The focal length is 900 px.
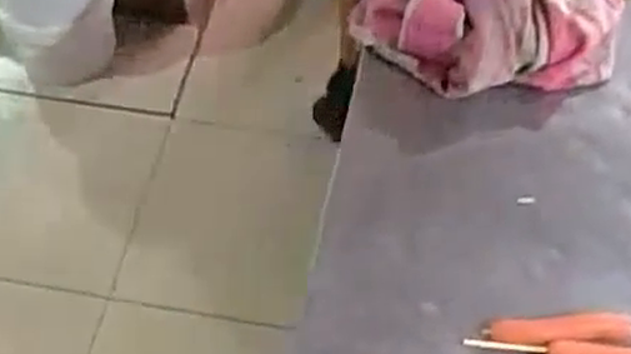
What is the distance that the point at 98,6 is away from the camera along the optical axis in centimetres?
169.4

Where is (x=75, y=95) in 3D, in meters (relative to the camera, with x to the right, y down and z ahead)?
(-0.489, -0.165, 1.843)

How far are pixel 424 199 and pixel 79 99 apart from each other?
1315mm

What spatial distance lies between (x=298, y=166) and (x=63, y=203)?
1.498 feet

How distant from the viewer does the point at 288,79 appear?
182.0 centimetres

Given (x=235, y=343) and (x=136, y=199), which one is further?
(x=136, y=199)

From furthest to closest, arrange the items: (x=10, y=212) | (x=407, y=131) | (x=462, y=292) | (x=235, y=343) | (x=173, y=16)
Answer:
1. (x=173, y=16)
2. (x=10, y=212)
3. (x=235, y=343)
4. (x=407, y=131)
5. (x=462, y=292)

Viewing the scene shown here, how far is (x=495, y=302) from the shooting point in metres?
0.623

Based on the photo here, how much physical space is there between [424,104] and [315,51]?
114.3 centimetres

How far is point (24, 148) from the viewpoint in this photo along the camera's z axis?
5.873ft

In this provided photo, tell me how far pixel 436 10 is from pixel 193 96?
117.7 cm

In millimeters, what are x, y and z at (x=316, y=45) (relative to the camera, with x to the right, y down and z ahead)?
(3, -268, 1836)

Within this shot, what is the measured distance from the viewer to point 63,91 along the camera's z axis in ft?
6.082

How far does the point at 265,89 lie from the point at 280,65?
6.1cm

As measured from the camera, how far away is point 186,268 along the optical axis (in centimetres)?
163.5

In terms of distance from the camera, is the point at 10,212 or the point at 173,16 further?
the point at 173,16

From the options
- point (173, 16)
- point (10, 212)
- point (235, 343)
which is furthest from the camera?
point (173, 16)

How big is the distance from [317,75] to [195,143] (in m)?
0.280

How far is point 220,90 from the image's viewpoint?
6.009 feet

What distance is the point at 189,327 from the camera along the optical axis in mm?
1567

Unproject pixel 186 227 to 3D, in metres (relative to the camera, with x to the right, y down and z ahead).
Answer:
(-0.241, 0.094, 1.692)

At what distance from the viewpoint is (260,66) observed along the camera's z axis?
1846mm

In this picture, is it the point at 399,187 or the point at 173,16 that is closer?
the point at 399,187
